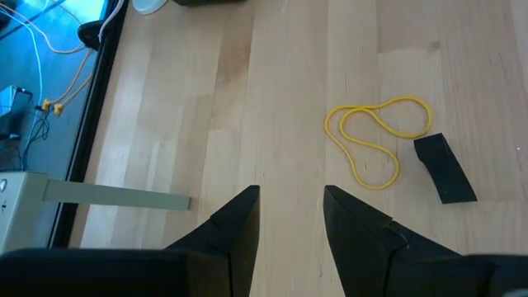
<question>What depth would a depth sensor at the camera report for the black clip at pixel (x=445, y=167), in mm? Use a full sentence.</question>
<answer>Relative to the camera, the black clip at pixel (x=445, y=167) sits at a depth of 180 mm.</answer>
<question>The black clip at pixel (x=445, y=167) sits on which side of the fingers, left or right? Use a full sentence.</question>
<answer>The black clip at pixel (x=445, y=167) lies to the gripper's right.</answer>
